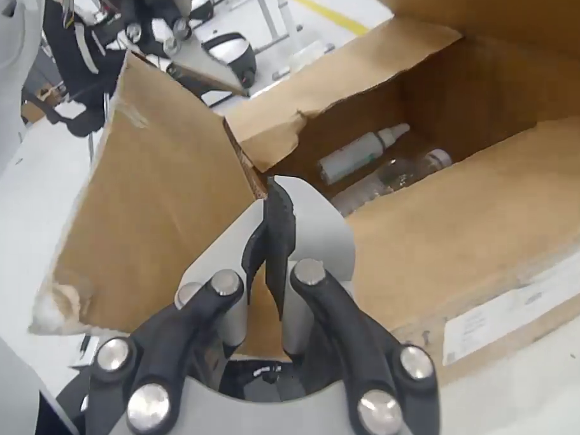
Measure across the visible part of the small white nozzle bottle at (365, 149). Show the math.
Actual span ≈ 14.5 cm
Endpoints: (320, 175), (409, 125)
Span in pixels = √((409 - 320)² + (175 - 125)²) = 102 px
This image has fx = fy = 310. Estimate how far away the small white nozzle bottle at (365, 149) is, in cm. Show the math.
Depth = focal length · actual span / span in pixels = 310 · 14.5 / 102 = 44.1 cm
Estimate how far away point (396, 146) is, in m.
0.418
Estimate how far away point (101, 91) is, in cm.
183.8
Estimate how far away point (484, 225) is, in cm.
16.2
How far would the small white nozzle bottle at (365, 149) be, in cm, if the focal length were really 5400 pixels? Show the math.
Depth = focal length · actual span / span in pixels = 5400 · 14.5 / 102 = 767.6 cm
